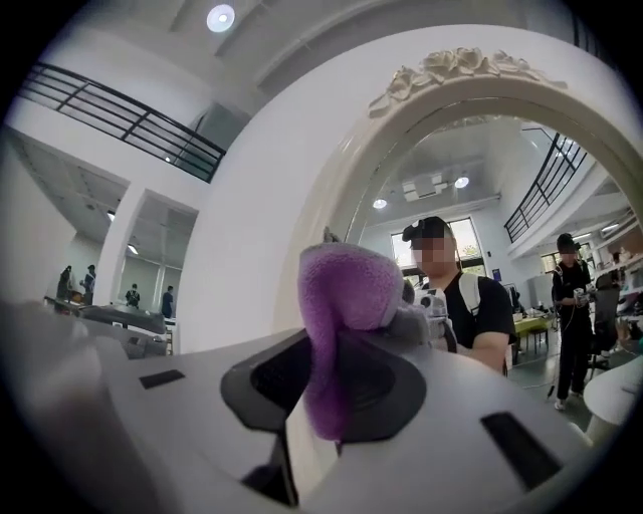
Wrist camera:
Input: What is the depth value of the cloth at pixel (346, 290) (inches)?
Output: ~3.7 in
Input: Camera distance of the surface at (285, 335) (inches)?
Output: ~3.4 in
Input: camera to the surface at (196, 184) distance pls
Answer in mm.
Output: ~1586 mm
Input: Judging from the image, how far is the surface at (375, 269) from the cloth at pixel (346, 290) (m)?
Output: ~0.023 m
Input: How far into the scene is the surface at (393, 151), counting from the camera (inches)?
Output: ~6.0 in
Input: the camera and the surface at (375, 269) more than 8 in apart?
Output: no
